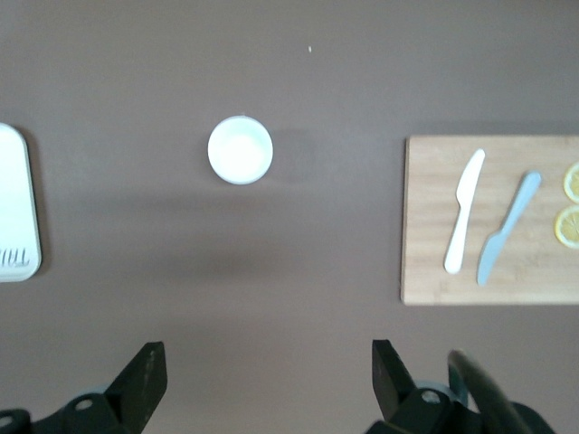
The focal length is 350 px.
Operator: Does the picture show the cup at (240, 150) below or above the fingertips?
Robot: above
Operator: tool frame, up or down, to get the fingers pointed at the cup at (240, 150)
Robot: up
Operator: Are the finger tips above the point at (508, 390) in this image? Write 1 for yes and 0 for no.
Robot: 1
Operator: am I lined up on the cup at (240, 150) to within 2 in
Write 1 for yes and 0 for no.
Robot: 0
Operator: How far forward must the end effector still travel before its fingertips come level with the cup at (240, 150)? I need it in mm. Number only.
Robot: 276
